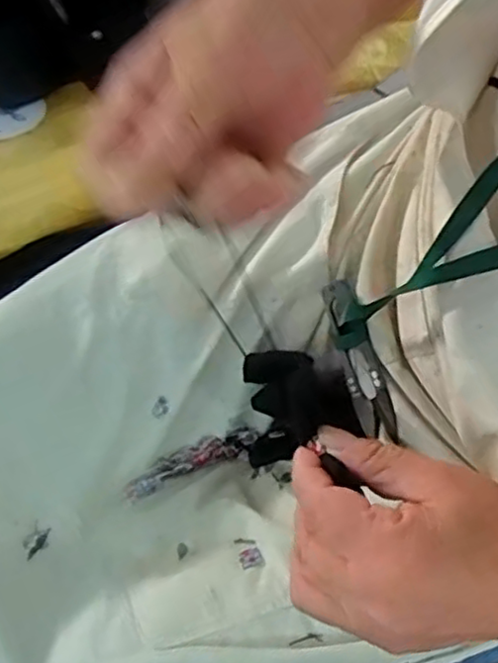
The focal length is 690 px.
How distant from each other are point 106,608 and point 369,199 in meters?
0.299

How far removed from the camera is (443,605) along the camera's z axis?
0.852 feet

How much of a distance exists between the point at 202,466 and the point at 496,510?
0.786 feet

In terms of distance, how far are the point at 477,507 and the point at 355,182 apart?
22.7 centimetres

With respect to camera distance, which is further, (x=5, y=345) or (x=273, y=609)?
(x=5, y=345)

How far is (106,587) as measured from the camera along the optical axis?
16.92 inches

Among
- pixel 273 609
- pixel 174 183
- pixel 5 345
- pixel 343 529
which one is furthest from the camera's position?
pixel 5 345

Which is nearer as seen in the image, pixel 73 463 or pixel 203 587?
pixel 203 587

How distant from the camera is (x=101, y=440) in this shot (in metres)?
0.460

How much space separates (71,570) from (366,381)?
0.229m

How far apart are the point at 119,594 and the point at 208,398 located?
13.3 centimetres

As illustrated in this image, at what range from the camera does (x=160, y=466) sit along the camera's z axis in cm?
46.9

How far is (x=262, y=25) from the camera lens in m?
0.269

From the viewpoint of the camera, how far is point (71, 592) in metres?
0.446

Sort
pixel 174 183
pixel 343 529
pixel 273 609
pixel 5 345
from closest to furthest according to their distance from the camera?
pixel 174 183 → pixel 343 529 → pixel 273 609 → pixel 5 345

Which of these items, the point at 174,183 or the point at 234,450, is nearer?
the point at 174,183

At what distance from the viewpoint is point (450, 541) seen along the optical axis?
0.259 m

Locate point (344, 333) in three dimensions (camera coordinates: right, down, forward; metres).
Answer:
(0.057, 0.002, 0.408)

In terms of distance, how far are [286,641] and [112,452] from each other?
6.52 inches

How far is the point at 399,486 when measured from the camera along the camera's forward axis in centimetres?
29.3

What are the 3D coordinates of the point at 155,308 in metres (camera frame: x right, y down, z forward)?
(-0.059, -0.015, 0.438)

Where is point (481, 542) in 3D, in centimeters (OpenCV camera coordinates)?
(9.0, 8.2, 26.0)

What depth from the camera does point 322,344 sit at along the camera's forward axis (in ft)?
1.428
